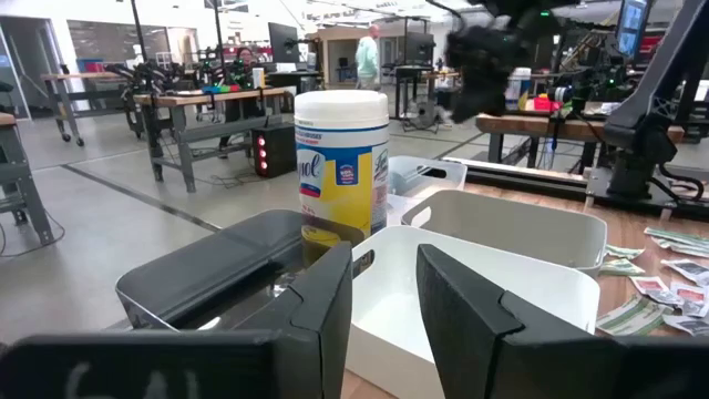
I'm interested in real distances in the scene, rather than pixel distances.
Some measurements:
The distance of pixel (52, 205) from pixel (233, 210) is about 4.9 feet.
From where the picture was taken, pixel (552, 123) is about 5.4 feet away.
The distance separating pixel (189, 212) and pixel (139, 211) is roughly 1.3 feet.
